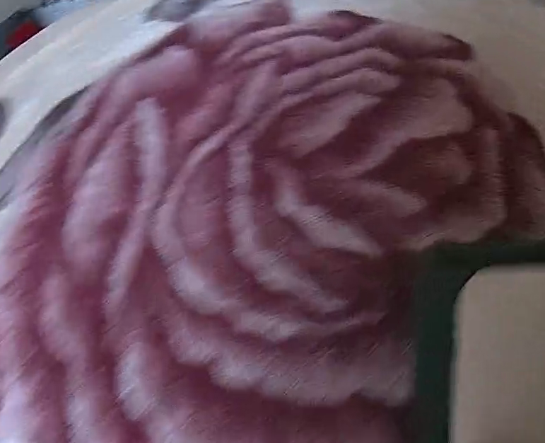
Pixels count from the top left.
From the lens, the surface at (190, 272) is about 265 millimeters away.
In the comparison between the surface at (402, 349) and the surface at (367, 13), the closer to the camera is the surface at (402, 349).
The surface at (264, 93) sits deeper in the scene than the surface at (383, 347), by 143 millimeters.
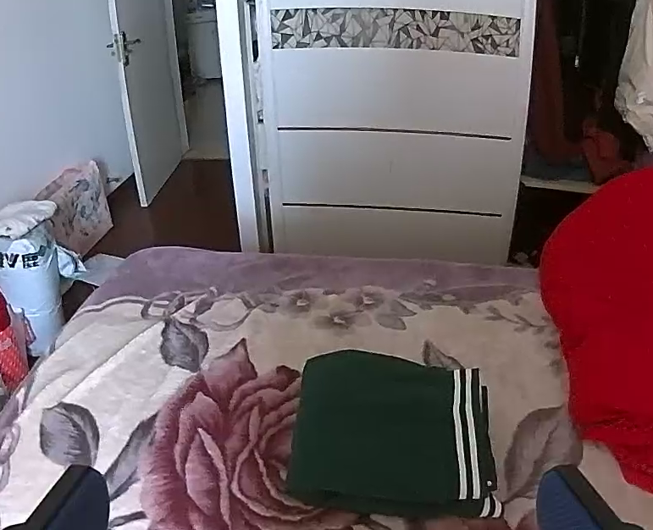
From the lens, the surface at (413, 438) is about 713 millimeters away.
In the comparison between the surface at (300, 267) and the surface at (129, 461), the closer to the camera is the surface at (129, 461).
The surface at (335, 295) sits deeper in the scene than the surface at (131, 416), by 296 millimeters.
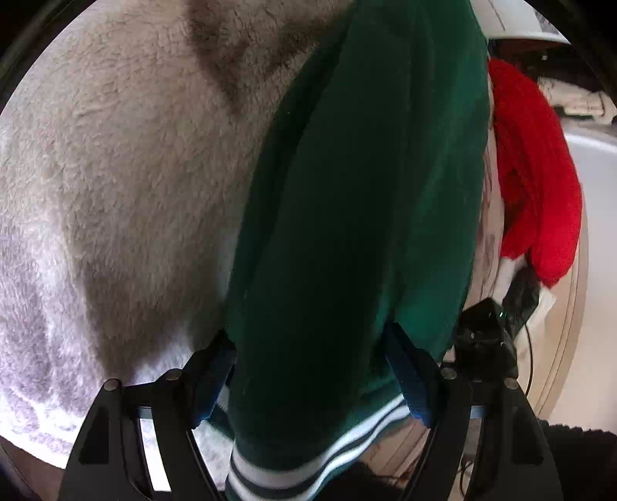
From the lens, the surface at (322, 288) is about 93 millimeters away.
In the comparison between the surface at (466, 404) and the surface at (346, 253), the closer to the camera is the surface at (466, 404).
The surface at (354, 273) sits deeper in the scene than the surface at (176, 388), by 27 millimeters.
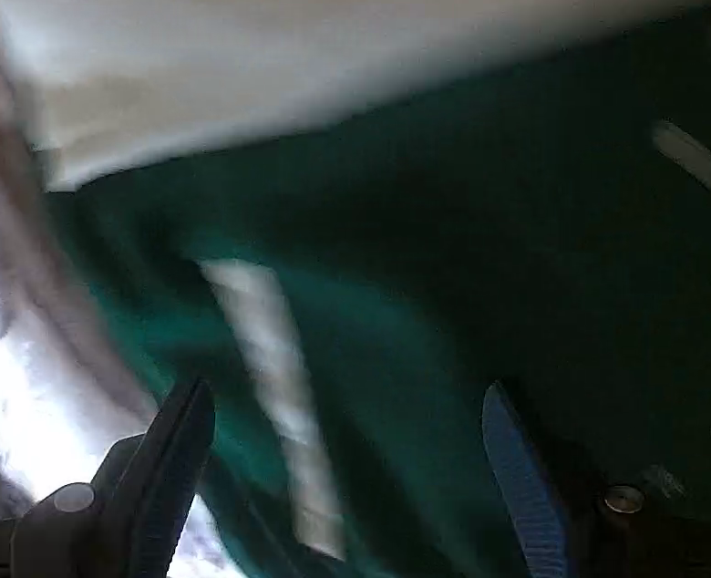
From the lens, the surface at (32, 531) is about 68 millimeters away.
